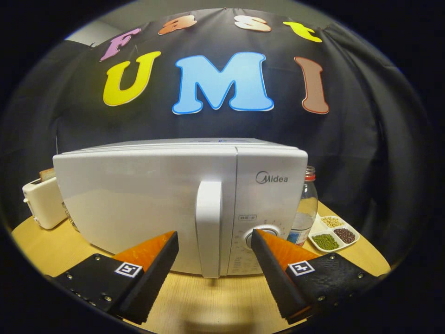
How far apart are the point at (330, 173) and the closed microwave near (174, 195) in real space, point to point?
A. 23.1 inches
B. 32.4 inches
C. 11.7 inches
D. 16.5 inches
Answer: A
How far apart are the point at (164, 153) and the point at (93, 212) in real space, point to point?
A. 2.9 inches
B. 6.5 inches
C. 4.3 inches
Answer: B
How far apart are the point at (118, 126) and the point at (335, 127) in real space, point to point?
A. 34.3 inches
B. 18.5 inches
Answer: A
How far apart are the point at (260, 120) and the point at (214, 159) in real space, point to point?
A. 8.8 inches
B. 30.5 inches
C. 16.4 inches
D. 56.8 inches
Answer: C
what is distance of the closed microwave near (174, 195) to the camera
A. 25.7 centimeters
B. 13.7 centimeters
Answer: B
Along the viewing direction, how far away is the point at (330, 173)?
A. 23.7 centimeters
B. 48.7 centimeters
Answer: B
